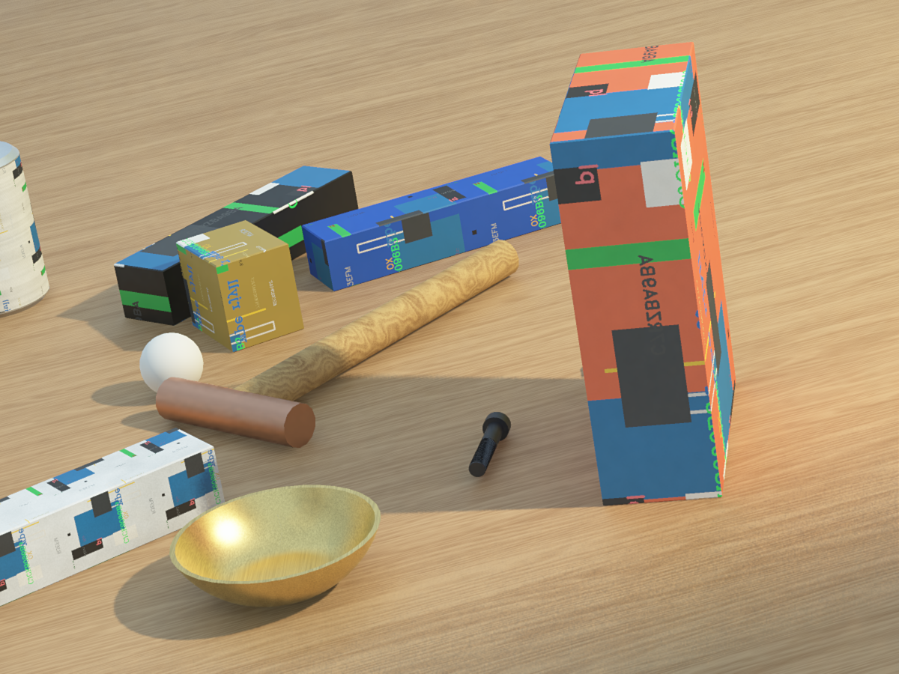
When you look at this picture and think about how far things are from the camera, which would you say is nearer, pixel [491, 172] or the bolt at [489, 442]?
the bolt at [489, 442]

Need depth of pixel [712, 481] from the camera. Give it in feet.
roughly 4.7 ft

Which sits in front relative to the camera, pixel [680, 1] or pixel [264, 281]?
pixel [264, 281]

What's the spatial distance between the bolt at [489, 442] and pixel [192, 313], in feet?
roughly 1.1 ft

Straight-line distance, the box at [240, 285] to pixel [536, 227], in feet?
roughly 0.8 ft

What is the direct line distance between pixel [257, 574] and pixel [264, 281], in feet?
roughly 1.2 ft

